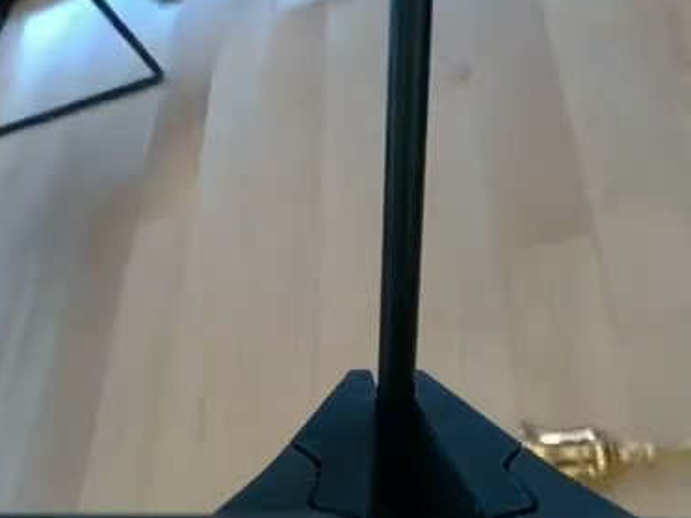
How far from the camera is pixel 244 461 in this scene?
29.5 centimetres

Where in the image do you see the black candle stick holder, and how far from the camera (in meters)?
(405, 156), 0.085 meters

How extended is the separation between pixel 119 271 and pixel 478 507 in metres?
0.376

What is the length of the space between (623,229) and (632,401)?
0.083m

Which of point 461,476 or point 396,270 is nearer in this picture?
point 461,476

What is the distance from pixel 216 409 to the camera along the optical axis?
0.317 m

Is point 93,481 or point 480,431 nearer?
point 480,431

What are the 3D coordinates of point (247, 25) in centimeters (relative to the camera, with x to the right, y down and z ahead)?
(-7.7, -18.4, 48.2)

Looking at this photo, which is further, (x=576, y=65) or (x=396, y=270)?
(x=576, y=65)

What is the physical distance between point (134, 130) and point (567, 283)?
1.136ft

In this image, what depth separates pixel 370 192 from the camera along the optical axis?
13.84 inches

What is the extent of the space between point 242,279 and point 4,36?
49.3 centimetres

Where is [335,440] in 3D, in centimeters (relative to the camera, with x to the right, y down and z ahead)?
(-0.1, 2.3, 7.4)

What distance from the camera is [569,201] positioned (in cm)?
30.3

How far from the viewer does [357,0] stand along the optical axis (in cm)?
44.4

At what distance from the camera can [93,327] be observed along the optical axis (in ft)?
1.249

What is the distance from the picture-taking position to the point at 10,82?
1.942 ft

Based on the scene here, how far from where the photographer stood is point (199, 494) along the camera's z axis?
0.295 metres
